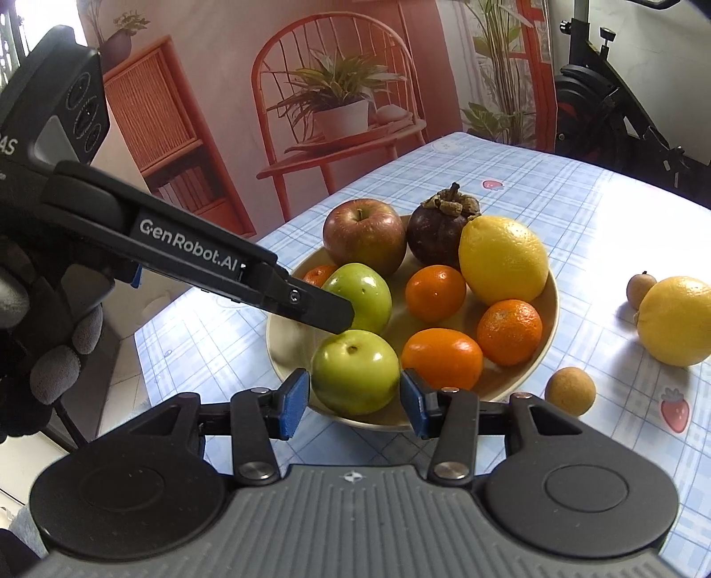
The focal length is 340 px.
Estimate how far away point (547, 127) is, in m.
0.814
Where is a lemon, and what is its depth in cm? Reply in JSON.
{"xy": [502, 255], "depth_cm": 16.1}
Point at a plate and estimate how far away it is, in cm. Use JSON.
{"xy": [292, 342], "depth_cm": 19.7}
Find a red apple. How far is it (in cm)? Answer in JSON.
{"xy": [364, 231], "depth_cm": 20.3}
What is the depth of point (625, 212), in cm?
22.8
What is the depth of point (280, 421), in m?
0.087
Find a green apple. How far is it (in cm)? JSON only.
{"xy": [354, 282], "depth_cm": 17.5}
